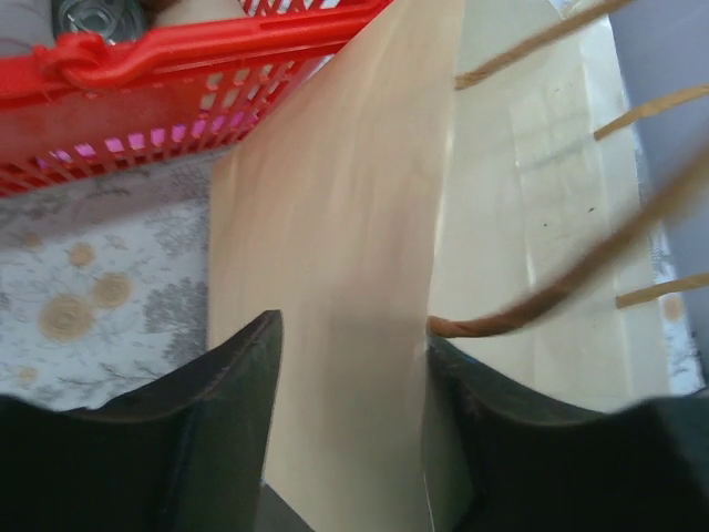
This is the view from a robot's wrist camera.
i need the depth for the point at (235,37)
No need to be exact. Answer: 178mm
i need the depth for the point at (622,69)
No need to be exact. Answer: 627mm
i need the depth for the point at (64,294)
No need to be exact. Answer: 360mm
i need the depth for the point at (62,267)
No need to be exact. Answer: 361mm
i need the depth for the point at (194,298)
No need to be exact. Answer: 395mm
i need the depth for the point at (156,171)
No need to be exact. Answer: 391mm
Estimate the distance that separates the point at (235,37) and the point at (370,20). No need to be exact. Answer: 63mm
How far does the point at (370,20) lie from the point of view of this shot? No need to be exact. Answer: 197mm
